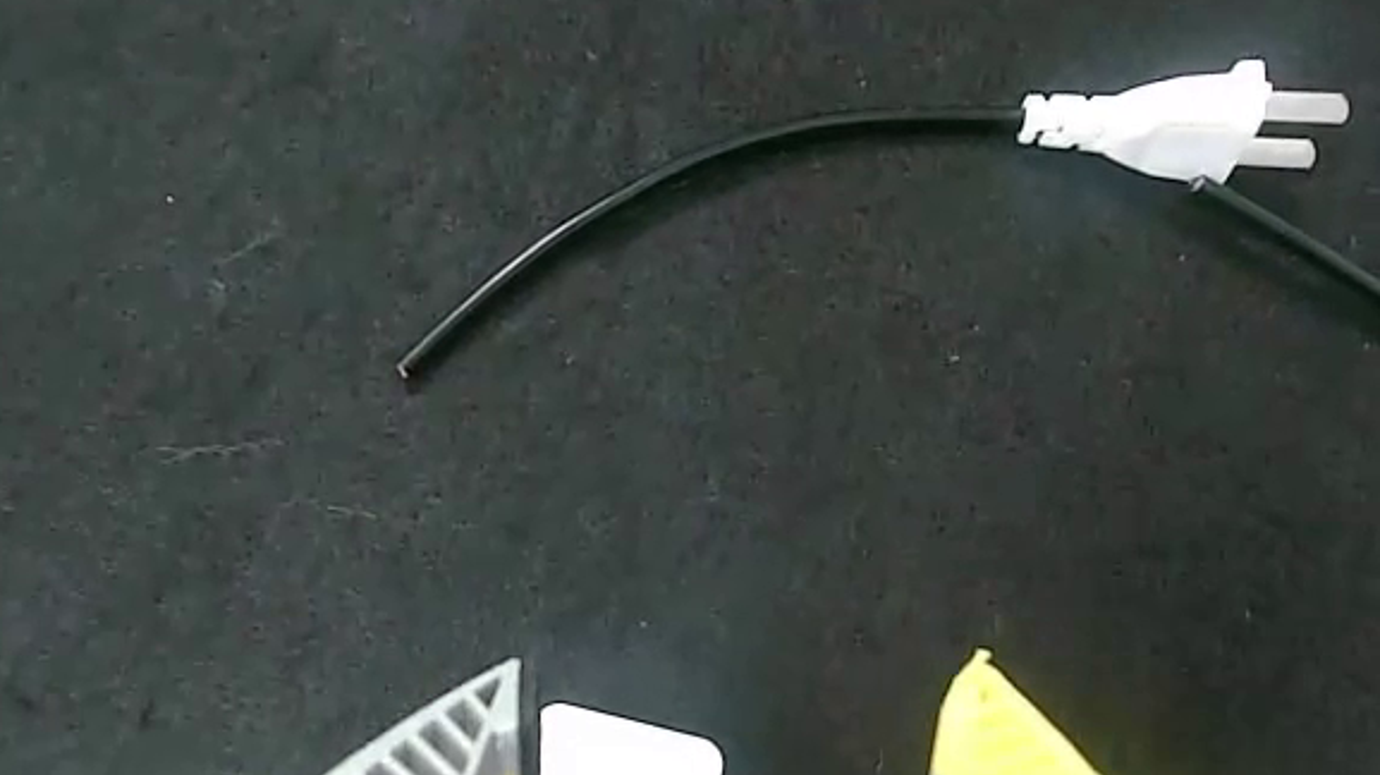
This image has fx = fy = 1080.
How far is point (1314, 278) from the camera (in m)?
0.204
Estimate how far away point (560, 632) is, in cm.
18.2
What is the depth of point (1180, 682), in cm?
18.8
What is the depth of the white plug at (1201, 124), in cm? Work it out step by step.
Actual size ≈ 5.7 cm
Edges: (1044, 147), (1348, 104)
Size in pixels = √((1348 − 1044)² + (147 − 104)²) = 307 px
Distance from the camera = focal length × actual size ÷ size in pixels = 1080 × 5.7 ÷ 307 = 20.1 cm
